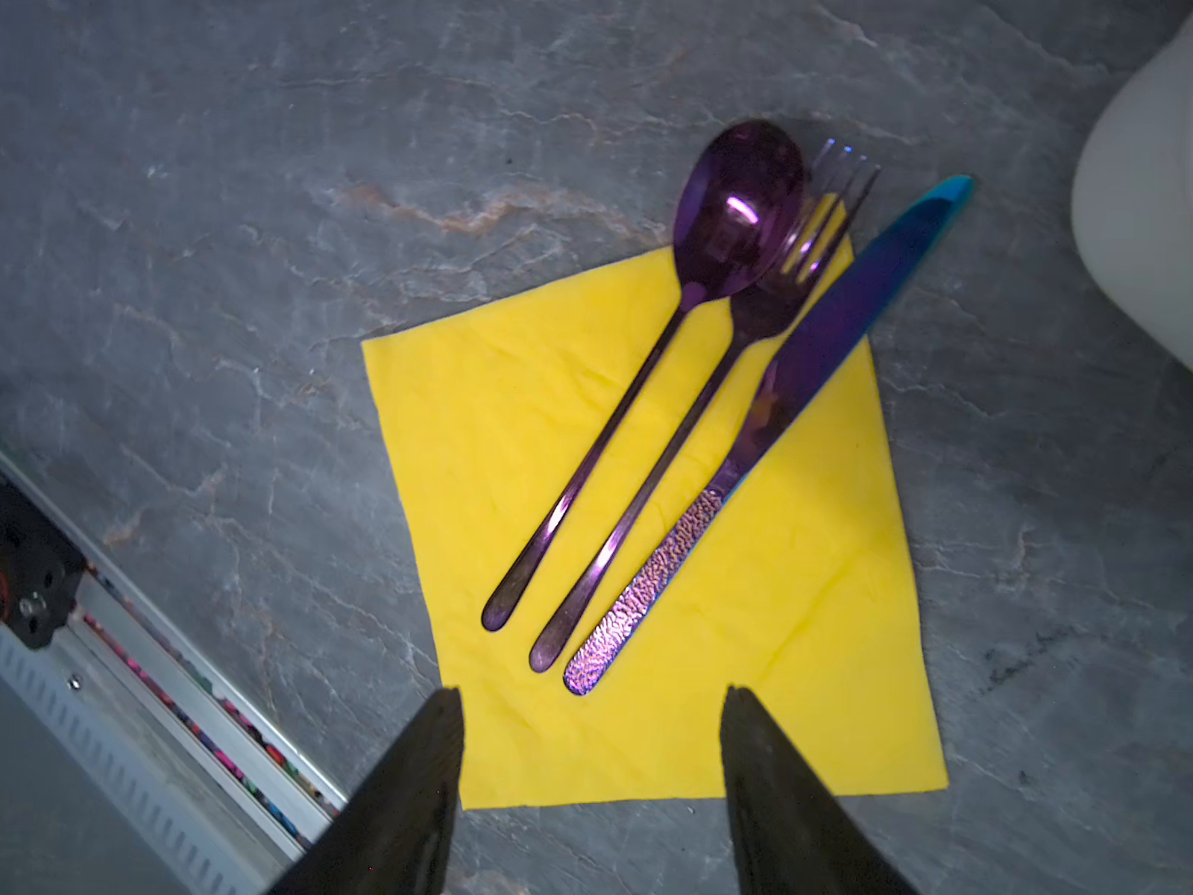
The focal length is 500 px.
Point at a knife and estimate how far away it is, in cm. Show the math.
Pixel: (822, 340)
Endpoints: (564, 677), (947, 179)
Apparent size = √((947 - 564)² + (677 - 179)²) = 628 px
Actual size ≈ 22.0 cm
Distance from the camera = focal length · actual size / apparent size = 500 · 22.0 / 628 = 17.5 cm
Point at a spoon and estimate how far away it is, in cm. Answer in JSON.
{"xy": [743, 194], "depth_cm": 16.1}
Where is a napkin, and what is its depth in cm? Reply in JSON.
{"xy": [787, 613], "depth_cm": 18.8}
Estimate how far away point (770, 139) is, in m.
0.15
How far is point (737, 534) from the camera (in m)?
0.19
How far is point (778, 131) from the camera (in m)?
0.15
